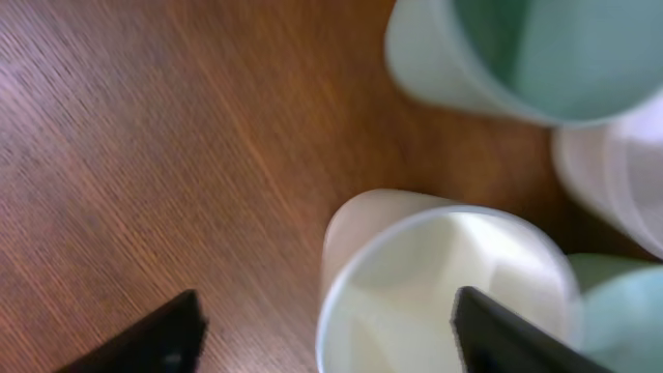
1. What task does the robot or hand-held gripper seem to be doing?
Picking up or placing a cup
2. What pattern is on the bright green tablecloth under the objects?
There is no green tablecloth; the surface is bare, brown and wood-grained.
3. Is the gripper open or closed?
Open
4. Is the teal cup at 518,52 out past 27 cm from the camera?
no
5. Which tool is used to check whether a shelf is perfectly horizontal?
A spirit level
6. What's the z-distance of the surface at 373,63 from the camera? Reply in plain English.
From the lens, the surface at 373,63 is about 16.1 cm away.
